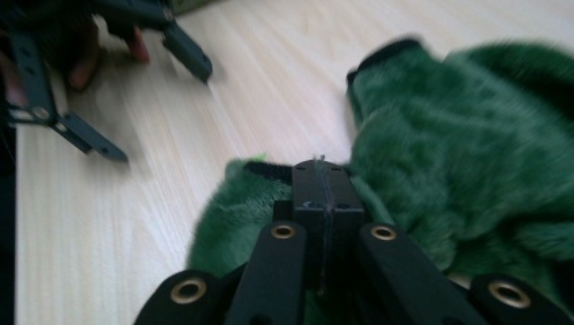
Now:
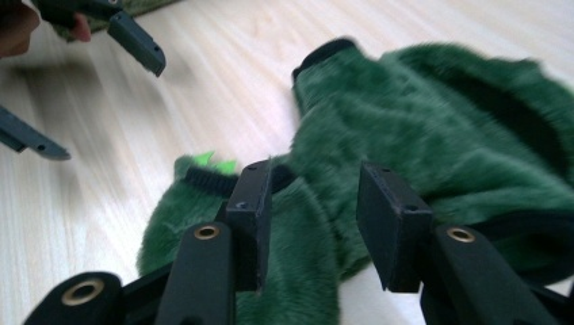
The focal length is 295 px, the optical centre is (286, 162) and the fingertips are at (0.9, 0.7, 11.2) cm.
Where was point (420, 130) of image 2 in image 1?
[511, 142]
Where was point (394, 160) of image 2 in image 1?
[482, 172]
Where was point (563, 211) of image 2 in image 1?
out of view
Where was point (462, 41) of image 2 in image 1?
[549, 39]
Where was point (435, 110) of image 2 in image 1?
[520, 119]
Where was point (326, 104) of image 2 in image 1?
[391, 108]
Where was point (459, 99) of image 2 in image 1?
[543, 106]
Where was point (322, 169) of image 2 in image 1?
[390, 175]
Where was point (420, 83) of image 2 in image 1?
[498, 87]
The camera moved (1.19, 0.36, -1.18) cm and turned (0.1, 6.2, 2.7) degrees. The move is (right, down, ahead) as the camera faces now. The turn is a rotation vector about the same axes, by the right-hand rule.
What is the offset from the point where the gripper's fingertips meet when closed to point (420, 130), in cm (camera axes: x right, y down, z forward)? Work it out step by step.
Same point in image 1: (511, 142)
Lens distortion: small
Without the rotation = (511, 142) rotated by (-0.1, -6.2, -2.7) degrees = (463, 135)
Disparity in x = 463 - 420 = 43 px
Pixels from centre = 463 - 286 = 177 px
Depth = (focal length * move right - pixels from centre * move ahead) / disparity = (295 * 1.19 - 177 * (-1.18)) / 43 = (351.05 - (-208.86)) / 43 = 559.91 / 43 = 13.0 cm
Right of the camera = (x - centre x) * depth / focal length = (420 - 286) * 13.0 / 295 = 5.9 cm
Down from the camera = (y - centre y) * depth / focal length = (130 - 162) * 13.0 / 295 = -1.4 cm
Offset = (right, down, depth) - fingertips = (5.9, -1.4, 13.0) - (0.9, 0.7, 11.2) = (5.0, -2.1, 1.8) cm
Is that point where the fingertips would close? no
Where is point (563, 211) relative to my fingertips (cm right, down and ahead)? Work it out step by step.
Same point in image 1: out of view, so can't triangulate
Depth: about 9.9 cm
Right of the camera = (x - centre x) * depth / focal length = (563 - 286) * 9.9 / 295 = 9.3 cm
Down from the camera = (y - centre y) * depth / focal length = (211 - 162) * 9.9 / 295 = 1.6 cm
Offset = (right, down, depth) - fingertips = (9.3, 1.6, 9.9) - (0.9, 0.7, 11.2) = (8.4, 0.9, -1.3) cm
Is that point where the fingertips would close? no
